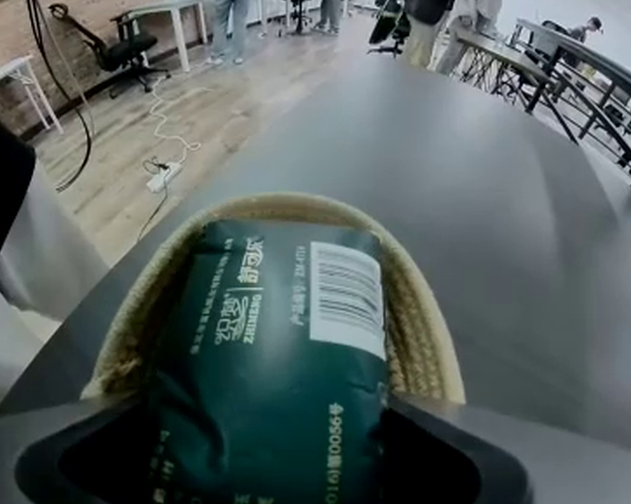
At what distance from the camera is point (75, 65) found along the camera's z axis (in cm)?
166.4

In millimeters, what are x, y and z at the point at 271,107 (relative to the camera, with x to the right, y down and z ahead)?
(-320, -1167, 1969)

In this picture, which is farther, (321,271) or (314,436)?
(321,271)

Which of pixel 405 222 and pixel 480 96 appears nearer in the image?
pixel 405 222

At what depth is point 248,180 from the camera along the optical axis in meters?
0.278

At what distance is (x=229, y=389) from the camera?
3.22 inches

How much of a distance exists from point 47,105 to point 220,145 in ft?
6.163

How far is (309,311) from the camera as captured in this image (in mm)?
103

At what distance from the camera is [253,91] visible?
212.3 cm

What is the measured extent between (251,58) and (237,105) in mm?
1302

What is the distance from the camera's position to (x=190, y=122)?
1.746 metres

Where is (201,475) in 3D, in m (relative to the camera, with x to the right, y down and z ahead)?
(-0.034, 0.073, 0.063)

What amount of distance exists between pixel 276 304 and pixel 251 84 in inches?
106.41

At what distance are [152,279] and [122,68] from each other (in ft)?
11.597

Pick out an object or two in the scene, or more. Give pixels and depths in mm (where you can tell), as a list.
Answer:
- packet (265,353): 91 mm
- container (427,335): 111 mm
- dark table (541,213)

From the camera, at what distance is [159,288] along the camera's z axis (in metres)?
0.099

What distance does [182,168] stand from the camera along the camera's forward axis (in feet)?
4.729

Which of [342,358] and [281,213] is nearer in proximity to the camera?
[342,358]
